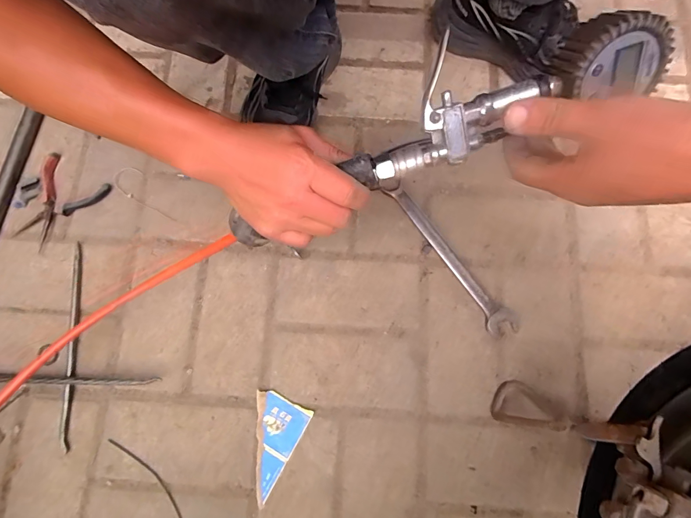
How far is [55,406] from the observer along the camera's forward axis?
1.438 ft

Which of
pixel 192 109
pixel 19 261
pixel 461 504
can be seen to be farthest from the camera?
pixel 19 261

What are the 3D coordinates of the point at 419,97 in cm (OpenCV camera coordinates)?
(11.1, -24.2, 52.2)

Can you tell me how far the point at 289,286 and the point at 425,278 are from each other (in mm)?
184

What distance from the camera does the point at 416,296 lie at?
465 mm

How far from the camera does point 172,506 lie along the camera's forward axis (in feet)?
1.368

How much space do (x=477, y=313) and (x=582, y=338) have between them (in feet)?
0.457

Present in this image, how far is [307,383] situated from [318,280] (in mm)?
132

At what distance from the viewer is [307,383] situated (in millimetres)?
442

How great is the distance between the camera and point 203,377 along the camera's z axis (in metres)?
0.448

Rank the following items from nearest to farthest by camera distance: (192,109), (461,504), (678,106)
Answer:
(678,106), (192,109), (461,504)

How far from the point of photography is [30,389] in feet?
1.441

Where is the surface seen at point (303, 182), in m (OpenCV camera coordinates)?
(-0.030, -0.055, 0.250)

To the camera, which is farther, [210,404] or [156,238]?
[156,238]

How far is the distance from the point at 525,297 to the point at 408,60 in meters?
0.392

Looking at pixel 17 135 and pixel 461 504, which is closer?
pixel 461 504

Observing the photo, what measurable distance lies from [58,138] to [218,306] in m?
0.349

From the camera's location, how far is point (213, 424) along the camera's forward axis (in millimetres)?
433

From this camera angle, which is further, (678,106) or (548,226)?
(548,226)

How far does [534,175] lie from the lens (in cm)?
25.0

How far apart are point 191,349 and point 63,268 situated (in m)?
0.210

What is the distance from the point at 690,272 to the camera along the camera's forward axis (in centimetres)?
46.9

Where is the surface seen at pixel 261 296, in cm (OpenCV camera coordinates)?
(-11.2, 5.1, 46.9)
